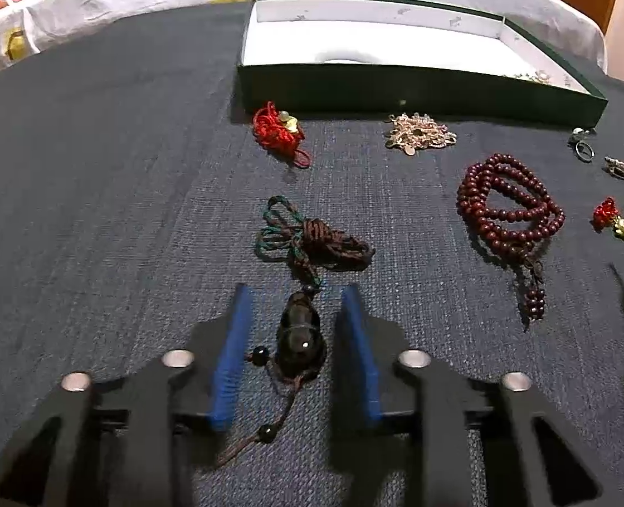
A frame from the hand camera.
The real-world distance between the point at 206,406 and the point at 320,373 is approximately fifty-nine millimetres.
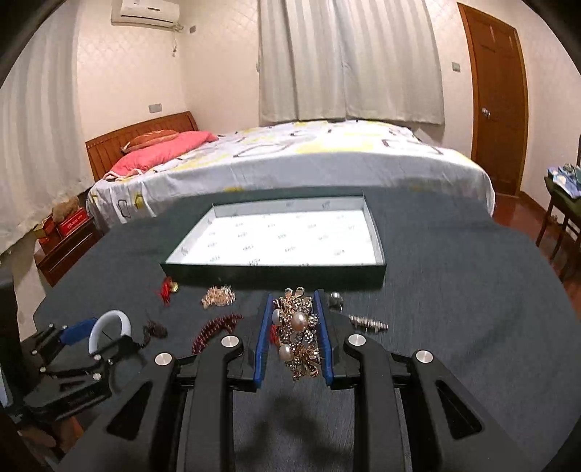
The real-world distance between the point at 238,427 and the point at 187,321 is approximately one hundred fifty-two millimetres.
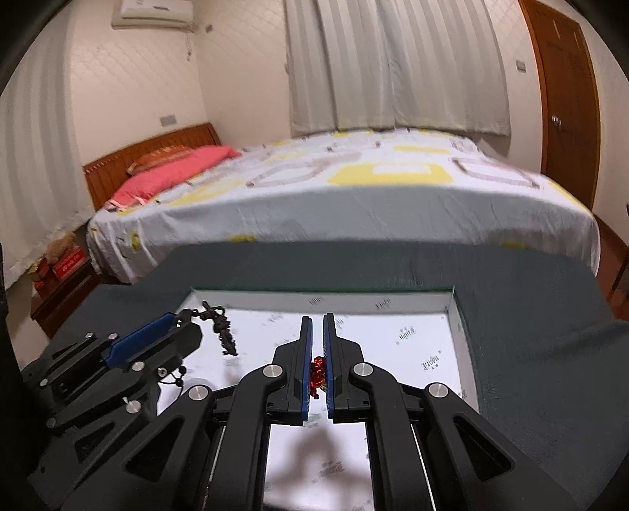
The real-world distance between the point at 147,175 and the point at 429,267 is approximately one thousand three hundred eighty-six millimetres.
